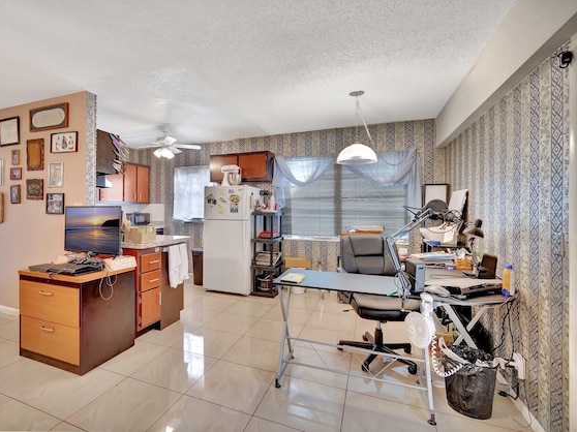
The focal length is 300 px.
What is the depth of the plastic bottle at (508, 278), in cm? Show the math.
Edge pixels: (507, 264), (507, 296)
Actual size across the view ≈ 22.8 cm
Size in the image = 296 − 264 = 32 px
Depth = focal length × actual size / size in the image = 300 × 22.8 / 32 = 213.8 cm
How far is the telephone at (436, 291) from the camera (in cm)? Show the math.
Edge pixels: (425, 287), (451, 294)
Actual size across the view ≈ 18.5 cm
Size in the image = √((451 − 425)² + (294 − 287)²) = 27 px
Depth = focal length × actual size / size in the image = 300 × 18.5 / 27 = 205.6 cm
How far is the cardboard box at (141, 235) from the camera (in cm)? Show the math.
Edge pixels: (123, 234), (156, 234)
Actual size across the view ≈ 34.5 cm
Size in the image = 156 − 123 = 33 px
Depth = focal length × actual size / size in the image = 300 × 34.5 / 33 = 313.6 cm
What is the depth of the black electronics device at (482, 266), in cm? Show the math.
Edge pixels: (463, 272), (496, 272)
Actual size across the view ≈ 25.9 cm
Size in the image = 496 − 463 = 33 px
Depth = focal length × actual size / size in the image = 300 × 25.9 / 33 = 235.5 cm
